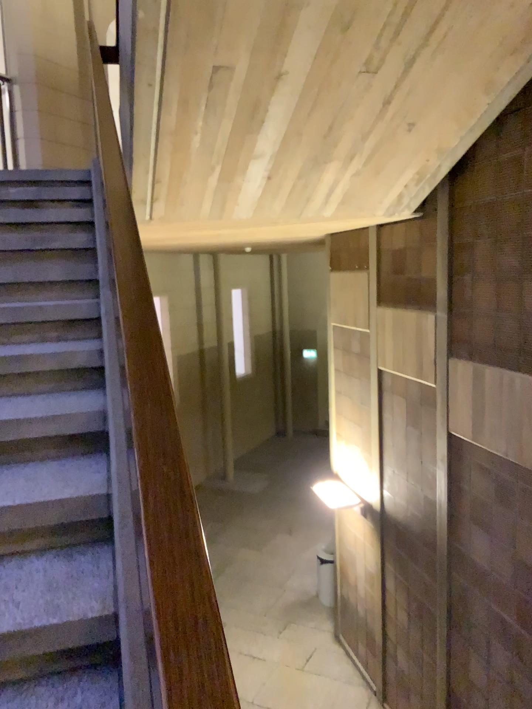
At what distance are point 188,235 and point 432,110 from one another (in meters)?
2.26

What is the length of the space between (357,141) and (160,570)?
359cm

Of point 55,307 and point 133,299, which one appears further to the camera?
point 55,307

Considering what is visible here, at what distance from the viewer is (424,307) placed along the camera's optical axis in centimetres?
480

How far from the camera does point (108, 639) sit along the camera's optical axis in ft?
4.36

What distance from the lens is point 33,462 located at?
1.80 metres

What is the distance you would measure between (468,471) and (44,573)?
3589mm

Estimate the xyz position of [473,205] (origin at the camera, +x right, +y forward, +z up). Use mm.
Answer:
(1440, 4098, 977)

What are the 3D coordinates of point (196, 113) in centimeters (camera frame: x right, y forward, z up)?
(-37, 319, 125)

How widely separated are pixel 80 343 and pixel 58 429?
0.46 meters

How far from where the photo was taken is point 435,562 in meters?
4.95

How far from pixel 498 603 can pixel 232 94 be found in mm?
3721

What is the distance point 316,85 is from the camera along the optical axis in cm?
314

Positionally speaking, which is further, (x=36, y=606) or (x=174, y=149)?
(x=174, y=149)

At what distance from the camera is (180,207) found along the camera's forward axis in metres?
4.23

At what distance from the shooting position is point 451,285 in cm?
444

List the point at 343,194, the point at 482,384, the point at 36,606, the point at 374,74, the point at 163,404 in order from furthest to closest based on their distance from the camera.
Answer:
the point at 343,194 > the point at 482,384 > the point at 374,74 > the point at 36,606 > the point at 163,404

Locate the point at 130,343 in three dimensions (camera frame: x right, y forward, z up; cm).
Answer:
(-16, 69, 0)

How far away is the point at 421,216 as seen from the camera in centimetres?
471

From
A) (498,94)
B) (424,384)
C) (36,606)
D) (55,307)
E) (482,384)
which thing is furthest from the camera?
(424,384)

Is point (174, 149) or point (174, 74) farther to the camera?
point (174, 149)

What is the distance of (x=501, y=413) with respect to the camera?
153 inches

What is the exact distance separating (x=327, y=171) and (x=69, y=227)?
179cm
